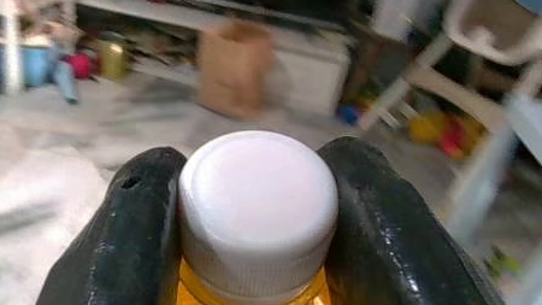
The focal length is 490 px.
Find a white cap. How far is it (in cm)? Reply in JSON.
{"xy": [257, 192], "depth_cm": 7.9}
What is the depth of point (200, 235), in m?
0.076
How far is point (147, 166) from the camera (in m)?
0.080
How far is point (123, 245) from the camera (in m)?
0.063
